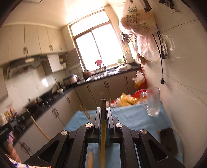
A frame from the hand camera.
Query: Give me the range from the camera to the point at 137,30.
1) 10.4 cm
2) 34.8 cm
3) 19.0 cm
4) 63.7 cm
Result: 2
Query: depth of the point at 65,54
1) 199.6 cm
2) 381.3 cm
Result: 1
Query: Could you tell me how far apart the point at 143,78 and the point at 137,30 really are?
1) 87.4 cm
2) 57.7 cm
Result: 1
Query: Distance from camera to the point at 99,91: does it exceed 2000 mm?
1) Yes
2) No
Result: 2
